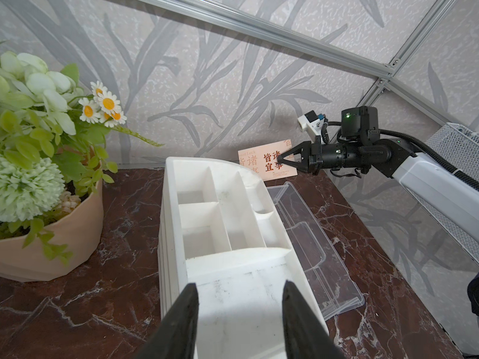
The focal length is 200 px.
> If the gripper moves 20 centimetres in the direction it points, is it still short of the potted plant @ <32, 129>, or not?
nope
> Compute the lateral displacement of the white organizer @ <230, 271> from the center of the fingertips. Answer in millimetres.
left: 13 millimetres
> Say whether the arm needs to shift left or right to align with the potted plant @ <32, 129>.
left
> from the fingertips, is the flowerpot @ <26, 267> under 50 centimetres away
yep
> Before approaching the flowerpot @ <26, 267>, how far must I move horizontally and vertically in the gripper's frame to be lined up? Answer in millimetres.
left: 298 millimetres, down: 142 millimetres
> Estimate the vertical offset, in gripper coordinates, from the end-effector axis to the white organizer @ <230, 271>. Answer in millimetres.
down: 130 millimetres
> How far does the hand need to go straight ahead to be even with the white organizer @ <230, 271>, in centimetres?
about 12 centimetres
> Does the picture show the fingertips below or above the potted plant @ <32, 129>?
below
